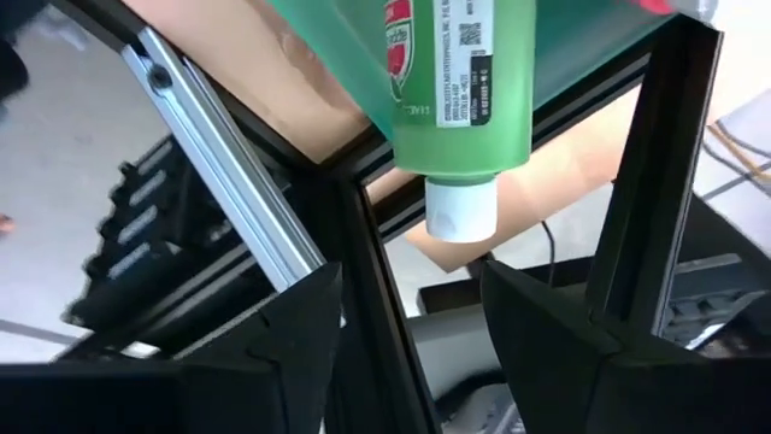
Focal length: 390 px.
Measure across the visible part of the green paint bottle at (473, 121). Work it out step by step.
Real size ≈ 4.8 cm
Opposite edges: (394, 121), (530, 121)
Apparent size = 530 - 394 = 136 px
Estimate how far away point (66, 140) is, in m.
1.065
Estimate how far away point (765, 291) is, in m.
0.284
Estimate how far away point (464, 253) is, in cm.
35.1
